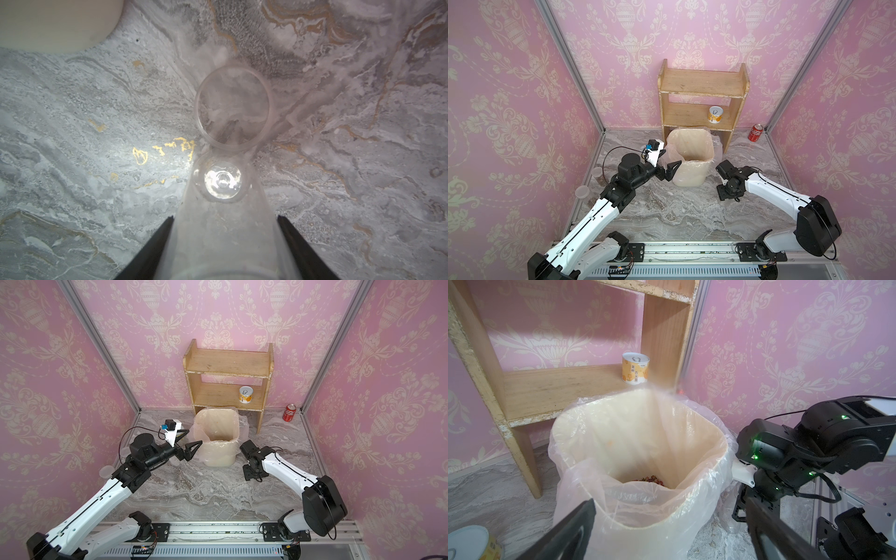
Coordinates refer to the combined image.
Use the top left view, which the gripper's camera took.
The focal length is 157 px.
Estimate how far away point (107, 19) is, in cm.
10.1
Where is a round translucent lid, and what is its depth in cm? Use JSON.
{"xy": [232, 106], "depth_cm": 13.8}
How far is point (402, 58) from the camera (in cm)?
13.3
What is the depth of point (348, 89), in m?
0.14
